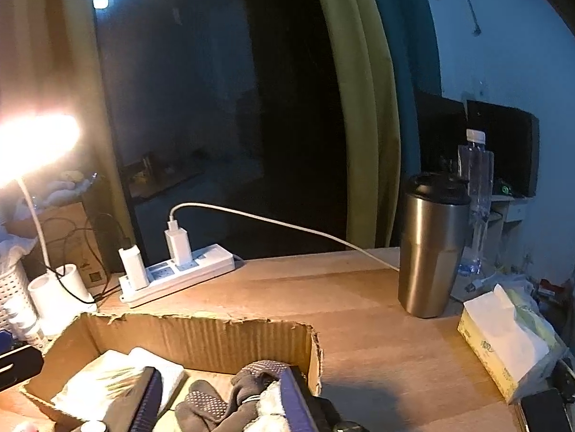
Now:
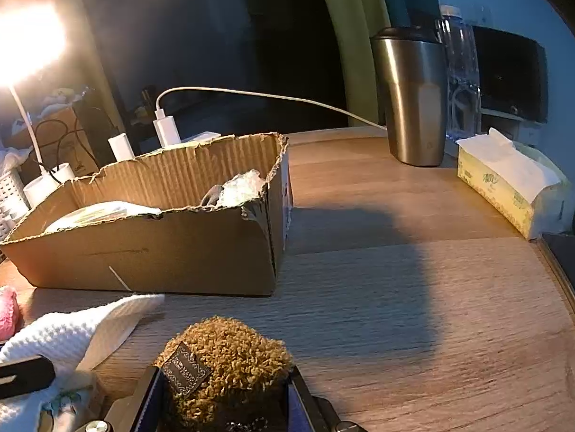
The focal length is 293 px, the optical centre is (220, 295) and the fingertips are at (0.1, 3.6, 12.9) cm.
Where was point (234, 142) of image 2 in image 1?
[265, 325]
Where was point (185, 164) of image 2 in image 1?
[213, 334]
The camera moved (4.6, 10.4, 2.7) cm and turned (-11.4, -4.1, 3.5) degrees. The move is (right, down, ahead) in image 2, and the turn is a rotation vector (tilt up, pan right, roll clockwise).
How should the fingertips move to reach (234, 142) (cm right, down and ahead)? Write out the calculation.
In image 1: (265, 325)
Lens distortion: too large to triangulate
Estimated depth ~ 22.5 cm
Right of the camera ~ 1.2 cm
Down from the camera ~ -13.0 cm
Offset = (right, down, depth) - fingertips = (1.2, -13.0, 22.5) - (0.1, 3.6, 12.9) = (1.1, -16.6, 9.6) cm
Between the fingers? no
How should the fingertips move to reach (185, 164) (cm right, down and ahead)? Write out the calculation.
In image 1: (213, 334)
Lens distortion: too large to triangulate
Estimated depth ~ 25.2 cm
Right of the camera ~ -3.3 cm
Down from the camera ~ -12.2 cm
Offset = (right, down, depth) - fingertips = (-3.3, -12.2, 25.2) - (0.1, 3.6, 12.9) = (-3.4, -15.8, 12.3) cm
Between the fingers? no
